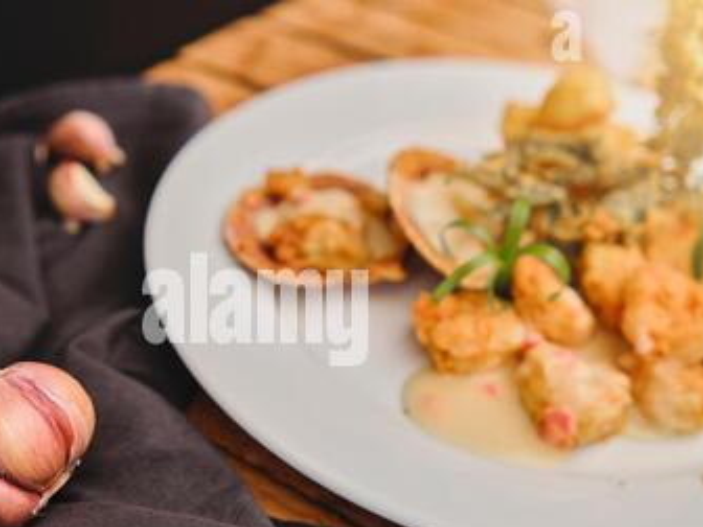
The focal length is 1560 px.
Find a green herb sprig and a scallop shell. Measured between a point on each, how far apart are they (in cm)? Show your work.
Green herb sprig: at (503, 254), depth ~ 56.3 cm
Scallop shell: at (264, 260), depth ~ 57.8 cm
Difference in the image plane ~ 8.6 cm
Depth difference = 57.8 - 56.3 = 1.5 cm
Straight-line distance = sqrt(difference in the image plane**2 + depth difference**2) = sqrt(8.6**2 + 1.5**2) = 8.7 cm
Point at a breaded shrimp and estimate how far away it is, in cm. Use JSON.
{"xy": [467, 331], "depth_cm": 53.6}
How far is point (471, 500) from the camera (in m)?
0.492
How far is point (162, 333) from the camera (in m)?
0.541
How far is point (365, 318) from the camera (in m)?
0.567
